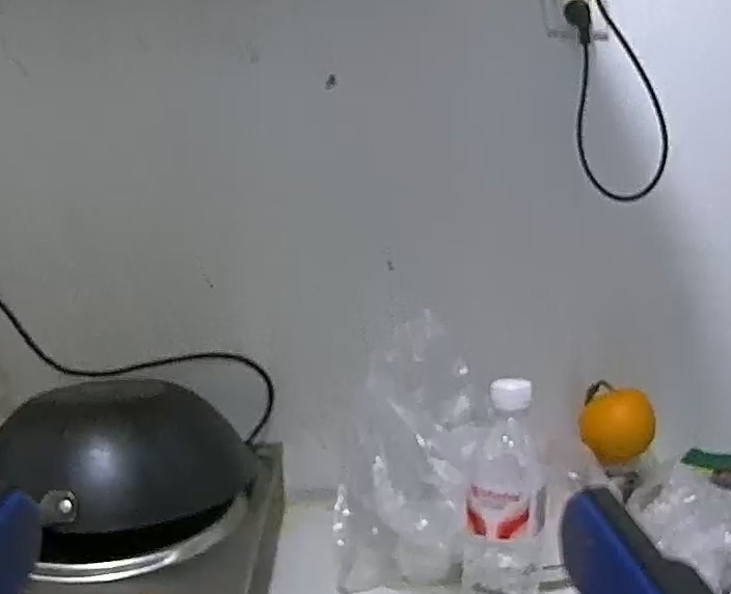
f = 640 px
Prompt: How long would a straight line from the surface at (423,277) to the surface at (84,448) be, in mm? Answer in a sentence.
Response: The distance separating the surface at (423,277) and the surface at (84,448) is roughly 450 millimeters.

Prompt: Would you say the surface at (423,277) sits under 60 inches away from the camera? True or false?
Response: True.

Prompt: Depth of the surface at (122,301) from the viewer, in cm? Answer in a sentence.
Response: The z-distance from the camera to the surface at (122,301) is 79.2 centimeters.

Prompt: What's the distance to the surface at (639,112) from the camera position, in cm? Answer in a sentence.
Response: The range from the camera to the surface at (639,112) is 77.3 centimeters.

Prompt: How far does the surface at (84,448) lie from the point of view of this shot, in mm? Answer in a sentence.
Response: From the lens, the surface at (84,448) is about 528 millimeters away.

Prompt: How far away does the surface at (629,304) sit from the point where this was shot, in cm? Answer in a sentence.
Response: Seen from the camera, the surface at (629,304) lies at a depth of 79.6 centimeters.

